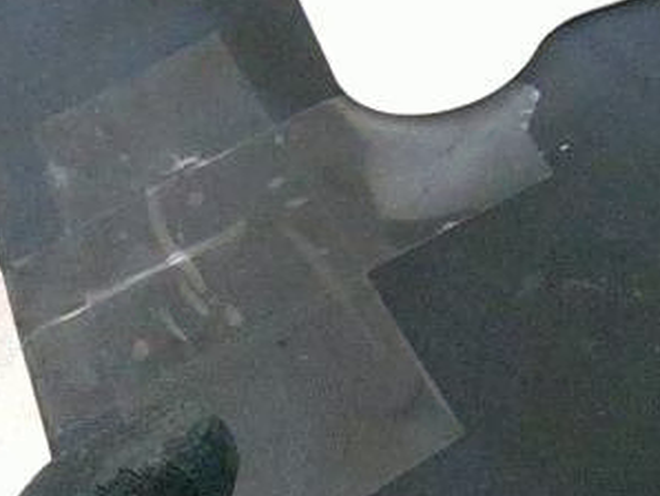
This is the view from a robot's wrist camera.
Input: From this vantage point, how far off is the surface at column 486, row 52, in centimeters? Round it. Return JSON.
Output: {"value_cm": 23}
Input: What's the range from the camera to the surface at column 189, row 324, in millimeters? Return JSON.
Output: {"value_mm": 219}
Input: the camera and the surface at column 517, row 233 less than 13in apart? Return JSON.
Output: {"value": true}
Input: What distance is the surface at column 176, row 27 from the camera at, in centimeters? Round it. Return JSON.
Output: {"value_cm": 27}
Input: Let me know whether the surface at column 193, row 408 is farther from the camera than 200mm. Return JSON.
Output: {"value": false}
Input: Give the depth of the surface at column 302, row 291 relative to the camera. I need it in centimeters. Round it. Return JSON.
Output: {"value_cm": 21}
